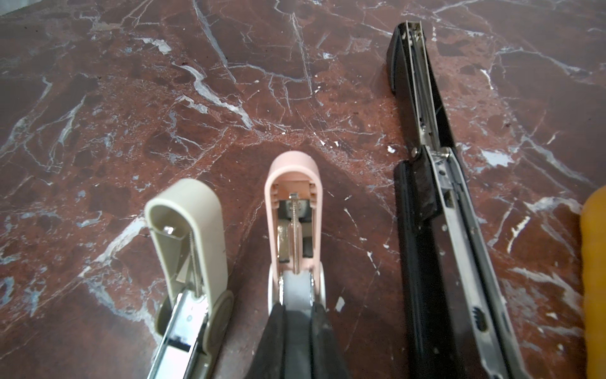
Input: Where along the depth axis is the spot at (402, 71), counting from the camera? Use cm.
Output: 17.7 cm.
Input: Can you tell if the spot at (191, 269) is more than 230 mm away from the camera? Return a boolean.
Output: False
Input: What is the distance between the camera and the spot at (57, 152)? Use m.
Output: 0.174 m.
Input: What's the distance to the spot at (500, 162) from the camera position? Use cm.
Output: 16.0 cm.
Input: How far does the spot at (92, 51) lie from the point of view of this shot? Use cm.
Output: 23.8 cm.
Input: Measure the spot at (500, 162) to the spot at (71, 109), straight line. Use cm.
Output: 36.6 cm.
